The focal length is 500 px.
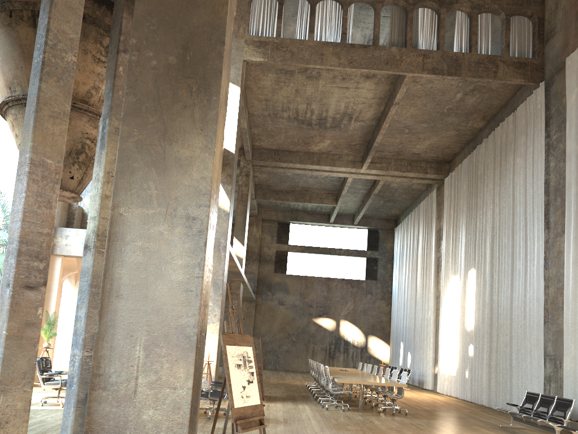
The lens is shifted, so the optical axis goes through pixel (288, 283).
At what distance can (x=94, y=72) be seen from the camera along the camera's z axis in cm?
765

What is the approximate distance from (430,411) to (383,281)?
1671cm

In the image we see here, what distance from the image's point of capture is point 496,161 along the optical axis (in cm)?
1545

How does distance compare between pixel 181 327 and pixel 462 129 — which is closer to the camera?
pixel 181 327

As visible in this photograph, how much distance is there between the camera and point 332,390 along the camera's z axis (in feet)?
39.9

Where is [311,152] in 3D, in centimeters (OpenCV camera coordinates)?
(94, -540, 2034)

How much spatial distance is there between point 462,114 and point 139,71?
13.3 meters

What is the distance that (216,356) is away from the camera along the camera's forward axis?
12074 mm

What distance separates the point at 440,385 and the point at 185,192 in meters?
16.0

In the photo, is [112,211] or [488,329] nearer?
[112,211]

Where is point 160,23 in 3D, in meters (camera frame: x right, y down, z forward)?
(-1.49, -3.02, 5.76)

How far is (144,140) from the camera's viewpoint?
220 inches

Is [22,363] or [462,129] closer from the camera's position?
[22,363]

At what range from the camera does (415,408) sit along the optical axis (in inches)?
535

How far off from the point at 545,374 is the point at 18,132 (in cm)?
1218

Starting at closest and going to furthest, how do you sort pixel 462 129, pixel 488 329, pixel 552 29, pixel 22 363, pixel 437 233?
pixel 22 363, pixel 552 29, pixel 488 329, pixel 462 129, pixel 437 233

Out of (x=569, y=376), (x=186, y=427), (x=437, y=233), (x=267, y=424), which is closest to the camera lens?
(x=186, y=427)

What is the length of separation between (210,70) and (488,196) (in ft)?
40.9

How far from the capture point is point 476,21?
13311mm

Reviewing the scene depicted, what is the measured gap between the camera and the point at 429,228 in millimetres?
21924

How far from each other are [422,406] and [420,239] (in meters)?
11.0

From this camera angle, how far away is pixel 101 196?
6.61 m

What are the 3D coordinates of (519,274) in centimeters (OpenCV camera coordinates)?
(622, -26, 1337)
